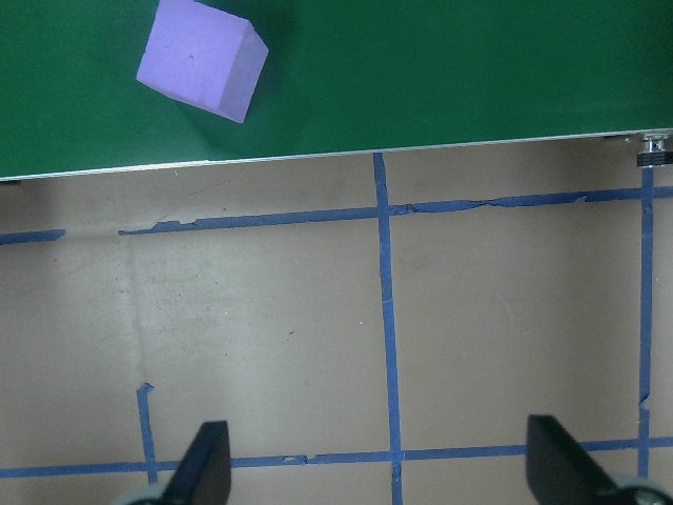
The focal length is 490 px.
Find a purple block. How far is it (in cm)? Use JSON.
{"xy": [201, 73], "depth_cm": 31.9}
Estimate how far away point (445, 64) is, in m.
0.363
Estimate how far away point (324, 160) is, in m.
0.447
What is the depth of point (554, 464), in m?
0.126
